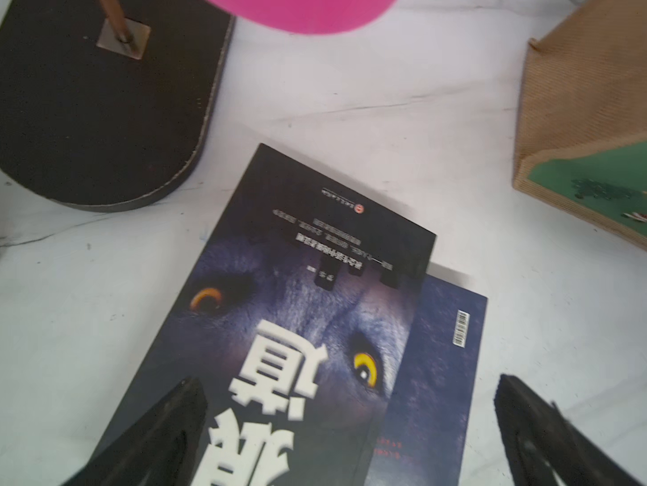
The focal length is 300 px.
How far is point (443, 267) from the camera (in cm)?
27.1
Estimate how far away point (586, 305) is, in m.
0.326
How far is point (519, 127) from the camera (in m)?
0.329
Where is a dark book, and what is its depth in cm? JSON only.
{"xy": [287, 324], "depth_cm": 18.6}
